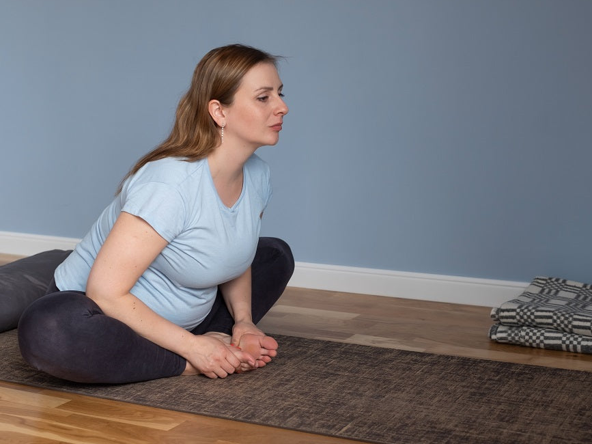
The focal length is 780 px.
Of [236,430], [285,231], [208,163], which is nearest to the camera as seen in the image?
[236,430]

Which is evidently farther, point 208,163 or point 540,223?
point 540,223

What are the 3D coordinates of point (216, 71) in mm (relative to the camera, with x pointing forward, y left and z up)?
(1935, 199, 375)

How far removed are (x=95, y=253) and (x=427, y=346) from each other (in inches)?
41.0

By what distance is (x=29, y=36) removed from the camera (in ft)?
12.0

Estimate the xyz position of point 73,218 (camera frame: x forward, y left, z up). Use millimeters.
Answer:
(3679, 1057, 18)

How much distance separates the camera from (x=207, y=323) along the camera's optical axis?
7.38 ft

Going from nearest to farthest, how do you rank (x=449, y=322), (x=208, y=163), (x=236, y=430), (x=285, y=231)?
(x=236, y=430) < (x=208, y=163) < (x=449, y=322) < (x=285, y=231)

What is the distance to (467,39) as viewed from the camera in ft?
9.55

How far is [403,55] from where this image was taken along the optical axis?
301 cm

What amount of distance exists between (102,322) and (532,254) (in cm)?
175

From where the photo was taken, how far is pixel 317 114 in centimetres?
315

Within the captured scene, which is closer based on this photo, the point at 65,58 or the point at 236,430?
the point at 236,430

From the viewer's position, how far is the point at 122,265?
5.90ft

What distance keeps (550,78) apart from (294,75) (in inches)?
39.2

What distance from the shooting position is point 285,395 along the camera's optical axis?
1856 millimetres

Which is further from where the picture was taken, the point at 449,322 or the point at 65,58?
the point at 65,58

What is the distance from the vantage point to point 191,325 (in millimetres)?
2145

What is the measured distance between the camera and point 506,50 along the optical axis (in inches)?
113

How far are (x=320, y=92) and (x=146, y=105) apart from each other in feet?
2.73

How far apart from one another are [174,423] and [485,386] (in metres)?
0.78

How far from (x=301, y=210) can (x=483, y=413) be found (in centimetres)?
161

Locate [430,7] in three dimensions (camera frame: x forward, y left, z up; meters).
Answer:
(2.95, -0.51, 0.81)
